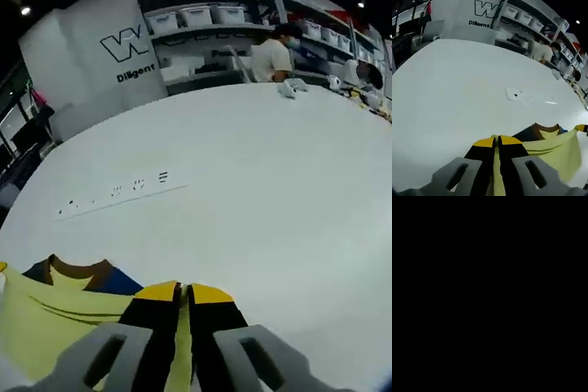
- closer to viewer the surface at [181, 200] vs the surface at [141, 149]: the surface at [181, 200]
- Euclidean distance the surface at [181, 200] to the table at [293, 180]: 16 centimeters
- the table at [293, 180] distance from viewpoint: 22 centimeters
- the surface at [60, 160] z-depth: 50 centimeters
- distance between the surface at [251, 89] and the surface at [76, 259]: 74 centimeters
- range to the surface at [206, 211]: 21 centimeters
